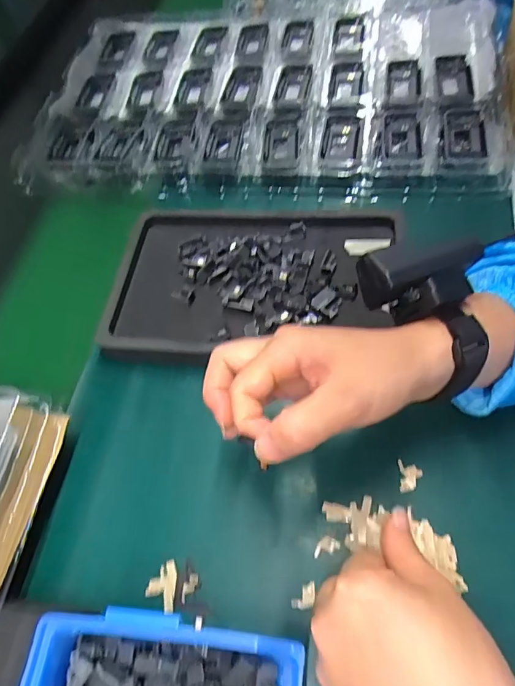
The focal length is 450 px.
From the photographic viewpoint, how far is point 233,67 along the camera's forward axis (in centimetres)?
53.5

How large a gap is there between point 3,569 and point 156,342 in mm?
179

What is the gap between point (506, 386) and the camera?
267 millimetres

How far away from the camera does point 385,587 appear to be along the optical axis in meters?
0.19

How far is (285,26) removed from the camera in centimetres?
59.4

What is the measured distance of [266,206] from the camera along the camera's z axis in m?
0.47

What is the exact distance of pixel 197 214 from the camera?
43.0cm

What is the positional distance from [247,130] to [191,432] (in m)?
0.34

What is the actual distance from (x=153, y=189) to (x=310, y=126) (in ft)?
0.59

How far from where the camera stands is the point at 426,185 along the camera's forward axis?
43.3 centimetres

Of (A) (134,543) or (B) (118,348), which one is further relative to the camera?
(B) (118,348)

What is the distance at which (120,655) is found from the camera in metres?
0.23

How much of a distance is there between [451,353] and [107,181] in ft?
1.31

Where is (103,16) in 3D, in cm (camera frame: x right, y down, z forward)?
(-19.4, -41.1, 60.4)

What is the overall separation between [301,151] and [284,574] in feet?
1.28

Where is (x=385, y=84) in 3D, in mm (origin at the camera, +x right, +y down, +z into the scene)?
(139, -277, 502)

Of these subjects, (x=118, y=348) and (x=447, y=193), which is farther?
(x=447, y=193)

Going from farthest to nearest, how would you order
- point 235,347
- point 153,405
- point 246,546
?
point 153,405, point 246,546, point 235,347

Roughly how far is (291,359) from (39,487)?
0.20 meters

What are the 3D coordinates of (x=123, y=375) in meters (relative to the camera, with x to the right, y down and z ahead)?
(-0.108, 0.027, 0.368)

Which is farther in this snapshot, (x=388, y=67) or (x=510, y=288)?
(x=388, y=67)

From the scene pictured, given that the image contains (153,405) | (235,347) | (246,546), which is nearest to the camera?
(235,347)

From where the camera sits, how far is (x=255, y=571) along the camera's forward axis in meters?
0.28
